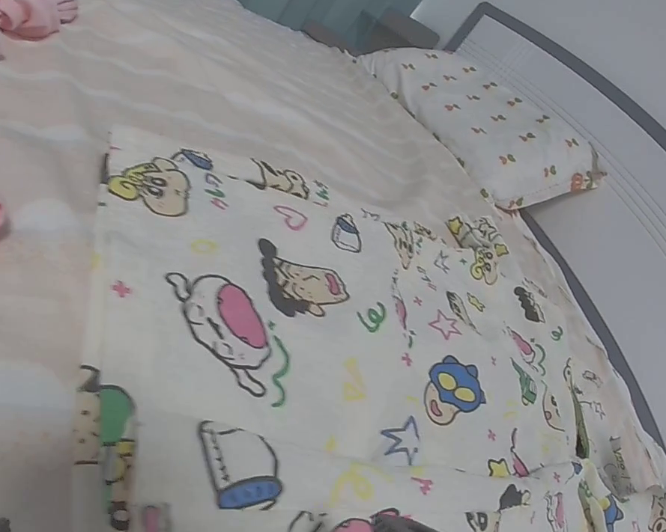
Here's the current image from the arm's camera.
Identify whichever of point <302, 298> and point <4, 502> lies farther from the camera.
My answer is point <302, 298>.
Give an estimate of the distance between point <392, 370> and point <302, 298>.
Estimated: 61 millimetres.
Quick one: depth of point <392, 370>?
Looks like 206 millimetres.
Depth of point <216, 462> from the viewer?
Close to 99 millimetres.
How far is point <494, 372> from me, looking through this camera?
That's 290 millimetres.
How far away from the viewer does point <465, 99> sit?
It's about 1058 millimetres away.
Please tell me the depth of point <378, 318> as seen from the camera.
229 millimetres, roughly.
